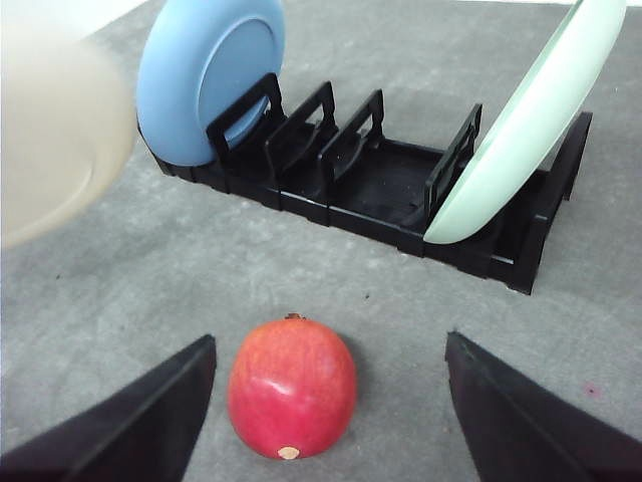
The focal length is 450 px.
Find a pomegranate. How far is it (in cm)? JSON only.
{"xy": [292, 387], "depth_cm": 24.4}
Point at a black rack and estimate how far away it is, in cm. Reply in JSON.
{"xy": [381, 191], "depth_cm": 42.0}
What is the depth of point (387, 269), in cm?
36.7
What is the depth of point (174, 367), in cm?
10.4
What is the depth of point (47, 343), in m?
0.38
